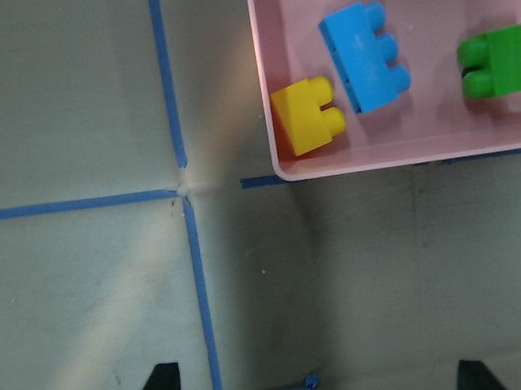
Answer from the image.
Side offset from my fingertips to the blue block near (363, 55)? Tell me briefly.
5.6cm to the right, approximately.
Along the tool's pointing axis, how far past the tip is the yellow block near (310, 126)? Tell me briefly.
Looks like 27.4cm.
Along the gripper's pointing direction, would the blue block near (363, 55) lie beyond a 10cm advance?
yes
